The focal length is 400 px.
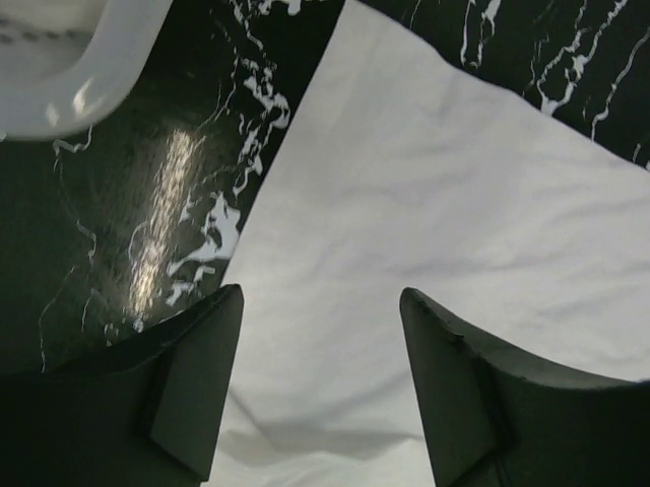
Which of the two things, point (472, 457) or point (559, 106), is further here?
point (559, 106)

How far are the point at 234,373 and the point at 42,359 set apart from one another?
4.62 inches

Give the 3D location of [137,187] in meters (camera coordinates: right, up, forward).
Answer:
(-0.105, 0.033, 0.219)

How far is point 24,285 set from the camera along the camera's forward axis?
0.744ft

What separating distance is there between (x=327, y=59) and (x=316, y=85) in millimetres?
15

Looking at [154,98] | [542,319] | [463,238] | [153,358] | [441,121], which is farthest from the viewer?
[542,319]

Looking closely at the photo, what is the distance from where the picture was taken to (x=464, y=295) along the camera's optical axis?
0.267 meters

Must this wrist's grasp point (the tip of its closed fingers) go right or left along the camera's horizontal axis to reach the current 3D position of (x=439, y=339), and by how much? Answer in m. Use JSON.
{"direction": "right", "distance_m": 0.032}

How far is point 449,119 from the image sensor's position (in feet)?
0.756

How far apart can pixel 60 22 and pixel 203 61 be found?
7.0 centimetres

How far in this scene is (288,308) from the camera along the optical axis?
253 mm

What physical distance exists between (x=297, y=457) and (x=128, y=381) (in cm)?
26.3

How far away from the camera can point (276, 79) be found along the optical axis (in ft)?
0.694

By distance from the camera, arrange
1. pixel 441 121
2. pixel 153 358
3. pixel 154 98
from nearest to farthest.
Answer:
pixel 153 358 < pixel 154 98 < pixel 441 121

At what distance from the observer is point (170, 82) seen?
0.205 meters

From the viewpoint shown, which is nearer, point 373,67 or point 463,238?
point 373,67

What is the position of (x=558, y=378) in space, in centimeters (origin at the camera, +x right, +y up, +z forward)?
(3.9, -2.2, 6.7)

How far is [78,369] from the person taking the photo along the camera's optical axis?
0.071 meters

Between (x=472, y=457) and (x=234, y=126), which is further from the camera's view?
(x=234, y=126)

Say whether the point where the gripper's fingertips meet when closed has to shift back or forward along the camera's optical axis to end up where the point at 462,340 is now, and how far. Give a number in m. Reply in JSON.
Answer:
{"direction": "back", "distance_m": 0.056}

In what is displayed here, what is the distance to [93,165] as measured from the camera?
212 mm

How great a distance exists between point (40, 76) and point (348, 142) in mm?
148

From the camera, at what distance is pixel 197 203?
22.6 centimetres

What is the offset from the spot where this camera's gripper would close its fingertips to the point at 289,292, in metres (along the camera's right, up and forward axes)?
(-0.021, -0.009, 0.101)

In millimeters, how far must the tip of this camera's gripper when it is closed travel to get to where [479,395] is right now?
80

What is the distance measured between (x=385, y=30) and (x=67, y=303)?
0.240m

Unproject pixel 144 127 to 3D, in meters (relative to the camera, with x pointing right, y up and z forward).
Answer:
(-0.097, 0.064, 0.210)
